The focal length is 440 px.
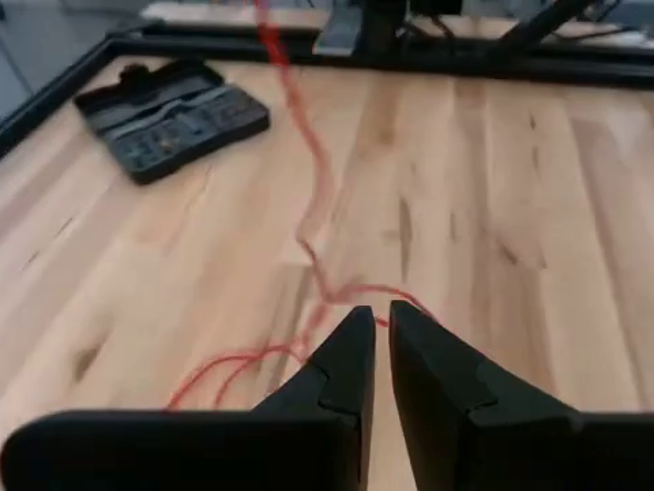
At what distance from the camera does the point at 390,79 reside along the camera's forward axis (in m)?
0.542

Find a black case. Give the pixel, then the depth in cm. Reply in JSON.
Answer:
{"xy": [170, 116], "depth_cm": 46.9}

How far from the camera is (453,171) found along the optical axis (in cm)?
42.2

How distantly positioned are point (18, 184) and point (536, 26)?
0.568m

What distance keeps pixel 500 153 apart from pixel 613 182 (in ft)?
0.345

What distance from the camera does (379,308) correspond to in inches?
12.69

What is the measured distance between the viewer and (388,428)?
0.265 m

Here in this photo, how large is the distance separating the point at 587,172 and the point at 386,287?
24.0cm

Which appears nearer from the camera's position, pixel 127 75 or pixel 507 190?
pixel 507 190

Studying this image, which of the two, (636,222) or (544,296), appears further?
(636,222)

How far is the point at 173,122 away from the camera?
462mm

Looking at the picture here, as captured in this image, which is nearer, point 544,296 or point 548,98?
point 544,296

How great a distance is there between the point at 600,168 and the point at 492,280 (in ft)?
0.617

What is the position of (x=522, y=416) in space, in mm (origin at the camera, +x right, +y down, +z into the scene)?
(25, 22, 56)

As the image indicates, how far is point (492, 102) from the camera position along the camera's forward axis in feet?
1.635

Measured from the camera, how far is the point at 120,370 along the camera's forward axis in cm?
29.9

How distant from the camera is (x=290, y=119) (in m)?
0.493

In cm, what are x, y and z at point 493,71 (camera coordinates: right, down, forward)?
(20.0, -20.8, 52.3)
